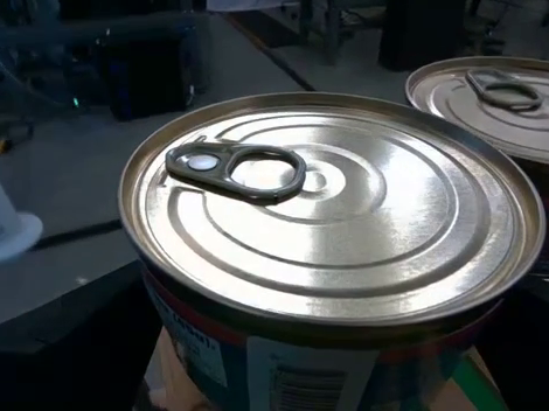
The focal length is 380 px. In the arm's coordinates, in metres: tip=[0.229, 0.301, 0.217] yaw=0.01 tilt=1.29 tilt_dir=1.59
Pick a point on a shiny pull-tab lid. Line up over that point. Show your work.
Shiny pull-tab lid: at (201, 161)
Where the gripper would land: (315, 270)
Gap right in the image ≈ -0.029 m
Gap up in the image ≈ 0.004 m
Image right, in the arm's axes = (cos(yaw), sin(yaw)) = (cos(0.01), sin(0.01)) = (1.000, 0.010)
Image up, in the arm's axes = (-sin(yaw), cos(yaw)) = (-0.010, 1.000)
Move = gap right × image right + gap up × image up = -0.029 × (1.000, 0.010) + 0.004 × (-0.010, 1.000) = (-0.029, 0.004) m
Target = tip + move = (0.229, 0.301) + (-0.029, 0.004) = (0.200, 0.305) m
Distance to move = √((-0.029)² + 0.004²) = 0.029 m
Lined up before moving (within 0.02 m)? 0.029 ≥ 0.02, so no
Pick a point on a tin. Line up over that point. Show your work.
Tin: at (333, 222)
Where the gripper would land: (315, 270)
Gap right in the image ≈ 0.002 m
Gap up in the image ≈ -0.013 m (measured in the arm's xy plane; from this camera angle, the point appears above the landing spot)
Image right, in the arm's axes = (cos(yaw), sin(yaw)) = (cos(0.01), sin(0.01)) = (1.000, 0.010)
Image up, in the arm's axes = (-sin(yaw), cos(yaw)) = (-0.010, 1.000)
Move = gap right × image right + gap up × image up = 0.002 × (1.000, 0.010) + (-0.013) × (-0.010, 1.000) = (0.002, -0.013) m
Target = tip + move = (0.229, 0.301) + (0.002, -0.013) = (0.231, 0.288) m
Distance to move = √(0.002² + (-0.013)²) = 0.013 m
Lined up before moving (within 0.02 m)? 0.013 < 0.02, so yes
